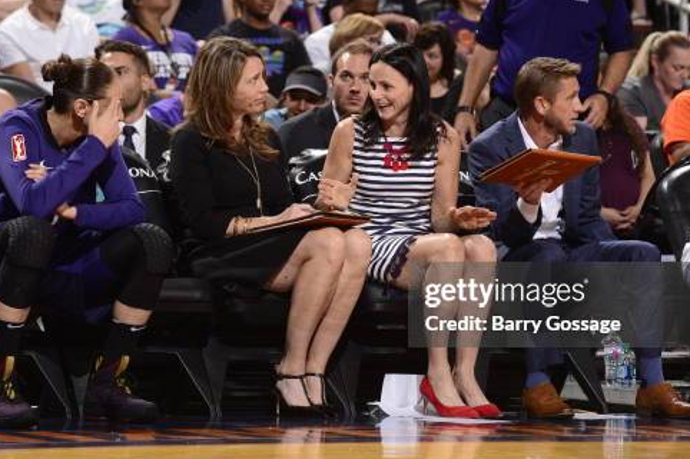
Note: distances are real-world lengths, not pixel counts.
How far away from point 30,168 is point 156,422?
104 centimetres

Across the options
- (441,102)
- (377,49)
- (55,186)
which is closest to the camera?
(55,186)

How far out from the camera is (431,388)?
42.6 feet

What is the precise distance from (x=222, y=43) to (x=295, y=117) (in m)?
2.34

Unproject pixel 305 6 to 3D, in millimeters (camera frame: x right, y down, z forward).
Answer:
(-262, -1488, 22271)

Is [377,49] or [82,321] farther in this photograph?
[377,49]

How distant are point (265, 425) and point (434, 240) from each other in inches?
54.9

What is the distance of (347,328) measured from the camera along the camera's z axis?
44.6ft

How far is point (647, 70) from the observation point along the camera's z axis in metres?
19.8

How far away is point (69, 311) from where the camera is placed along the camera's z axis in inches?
494

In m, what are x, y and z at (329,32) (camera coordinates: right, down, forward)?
(-0.09, -1.22, 20.55)

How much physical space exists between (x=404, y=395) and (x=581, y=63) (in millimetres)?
2927

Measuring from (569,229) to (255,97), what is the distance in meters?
1.53

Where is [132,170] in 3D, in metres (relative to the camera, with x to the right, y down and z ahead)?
(-0.87, -0.24, 13.72)

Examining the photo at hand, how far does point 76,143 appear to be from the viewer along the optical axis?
12.7 m

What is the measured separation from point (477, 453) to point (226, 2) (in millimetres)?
12130

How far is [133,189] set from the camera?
12691mm

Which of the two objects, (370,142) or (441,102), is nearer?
(370,142)

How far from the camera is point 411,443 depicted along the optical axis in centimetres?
1079

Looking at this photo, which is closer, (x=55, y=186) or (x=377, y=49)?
(x=55, y=186)

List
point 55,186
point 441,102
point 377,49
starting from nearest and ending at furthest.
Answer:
1. point 55,186
2. point 377,49
3. point 441,102

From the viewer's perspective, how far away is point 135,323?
12.3 meters

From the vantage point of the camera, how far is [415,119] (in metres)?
13.8
